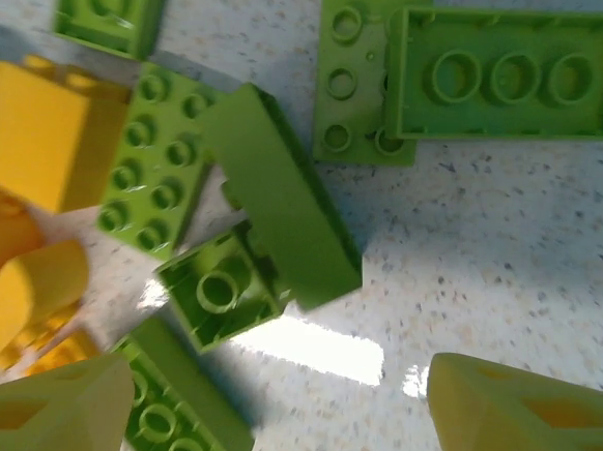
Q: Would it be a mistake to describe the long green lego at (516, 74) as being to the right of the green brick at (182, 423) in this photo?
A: no
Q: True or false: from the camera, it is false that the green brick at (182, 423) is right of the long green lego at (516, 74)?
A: true
